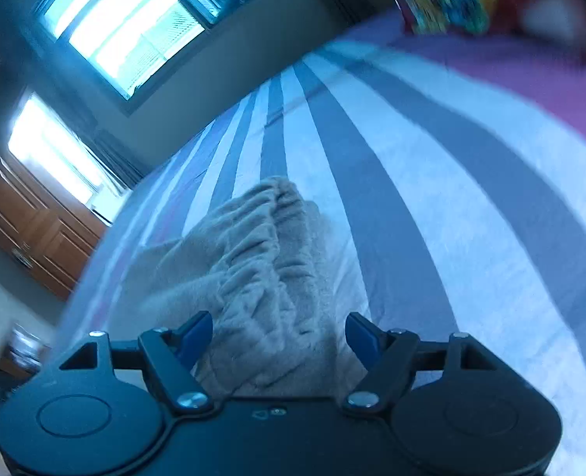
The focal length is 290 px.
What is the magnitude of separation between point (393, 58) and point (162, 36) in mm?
1913

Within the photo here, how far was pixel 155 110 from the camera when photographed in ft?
5.40

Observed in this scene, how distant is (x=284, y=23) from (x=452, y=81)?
1595 millimetres

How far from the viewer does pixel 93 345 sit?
0.239 ft

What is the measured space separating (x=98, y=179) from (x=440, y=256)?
13.498ft

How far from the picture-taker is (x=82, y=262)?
1953 mm

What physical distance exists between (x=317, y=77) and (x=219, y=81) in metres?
1.25

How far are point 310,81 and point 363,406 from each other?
70.1 centimetres

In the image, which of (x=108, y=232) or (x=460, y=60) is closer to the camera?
(x=460, y=60)

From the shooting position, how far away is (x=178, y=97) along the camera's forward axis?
1.62m

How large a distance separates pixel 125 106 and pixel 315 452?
7.161 feet

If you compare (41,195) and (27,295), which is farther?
(41,195)

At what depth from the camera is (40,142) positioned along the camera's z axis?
2.60 meters

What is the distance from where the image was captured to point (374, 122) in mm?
313

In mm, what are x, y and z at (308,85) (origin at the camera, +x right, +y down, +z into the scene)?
(39, -346, 596)

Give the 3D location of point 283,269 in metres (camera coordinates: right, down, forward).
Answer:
(-0.005, 0.018, 0.164)

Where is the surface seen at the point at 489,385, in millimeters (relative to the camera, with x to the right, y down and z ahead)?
(51, 36, 54)

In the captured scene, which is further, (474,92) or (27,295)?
(27,295)

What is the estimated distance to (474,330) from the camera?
0.392ft

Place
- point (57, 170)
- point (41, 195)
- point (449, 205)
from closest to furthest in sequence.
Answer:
point (449, 205) → point (41, 195) → point (57, 170)

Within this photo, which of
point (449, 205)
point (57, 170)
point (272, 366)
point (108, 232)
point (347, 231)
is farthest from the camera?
point (57, 170)

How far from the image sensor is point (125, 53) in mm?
1550

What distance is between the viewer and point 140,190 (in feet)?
3.66
